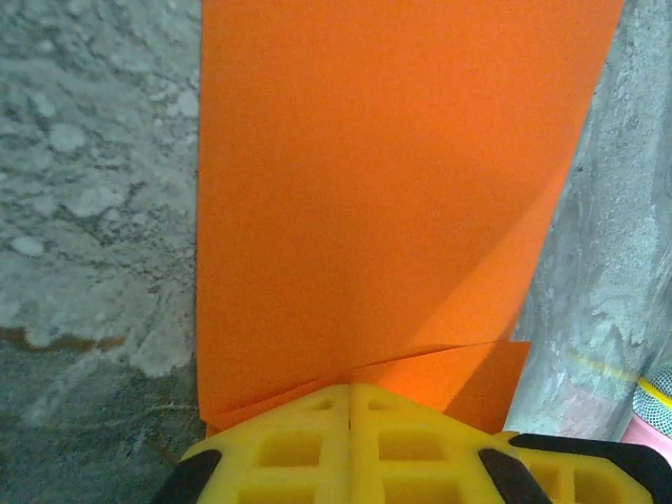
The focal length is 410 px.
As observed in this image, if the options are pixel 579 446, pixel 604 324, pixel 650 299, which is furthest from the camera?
pixel 650 299

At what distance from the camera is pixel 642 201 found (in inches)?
6.92

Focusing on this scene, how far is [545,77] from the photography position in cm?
9.5

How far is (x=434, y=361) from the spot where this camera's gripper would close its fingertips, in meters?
0.027

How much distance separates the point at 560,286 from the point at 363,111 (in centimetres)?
11.7

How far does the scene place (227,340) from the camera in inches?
2.66

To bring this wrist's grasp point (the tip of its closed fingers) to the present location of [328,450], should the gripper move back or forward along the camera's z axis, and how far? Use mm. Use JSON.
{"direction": "back", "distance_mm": 30}

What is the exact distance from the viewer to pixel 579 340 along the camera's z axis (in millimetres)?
185

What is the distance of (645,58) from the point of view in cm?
13.1

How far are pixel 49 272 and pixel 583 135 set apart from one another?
13.6 centimetres

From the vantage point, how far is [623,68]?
0.124 metres

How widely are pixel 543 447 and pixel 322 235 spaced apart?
97mm

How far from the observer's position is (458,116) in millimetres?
82

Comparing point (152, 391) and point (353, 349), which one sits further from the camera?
point (353, 349)

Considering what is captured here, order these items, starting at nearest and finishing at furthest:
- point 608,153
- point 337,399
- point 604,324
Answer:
point 337,399 → point 608,153 → point 604,324

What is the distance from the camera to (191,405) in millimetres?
69

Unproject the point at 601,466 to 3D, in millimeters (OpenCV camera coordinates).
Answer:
(68, 56, 107)

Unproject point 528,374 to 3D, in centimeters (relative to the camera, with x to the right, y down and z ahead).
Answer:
(7.4, 4.8, 16.1)

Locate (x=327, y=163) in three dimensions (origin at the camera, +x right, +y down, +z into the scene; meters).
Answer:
(-0.002, -0.015, 0.067)

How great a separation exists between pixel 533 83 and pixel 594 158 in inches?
2.21

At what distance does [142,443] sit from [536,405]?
0.167 meters

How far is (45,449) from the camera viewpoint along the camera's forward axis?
57 mm

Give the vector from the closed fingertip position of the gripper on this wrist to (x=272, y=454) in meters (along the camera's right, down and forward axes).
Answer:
(-0.013, -0.001, -0.024)

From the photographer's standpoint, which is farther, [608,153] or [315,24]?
[608,153]

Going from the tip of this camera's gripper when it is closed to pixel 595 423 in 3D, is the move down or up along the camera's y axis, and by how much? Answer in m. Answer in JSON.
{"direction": "down", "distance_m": 0.076}

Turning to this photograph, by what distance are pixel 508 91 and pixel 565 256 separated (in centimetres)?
7.9

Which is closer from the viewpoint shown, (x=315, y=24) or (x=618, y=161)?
(x=315, y=24)
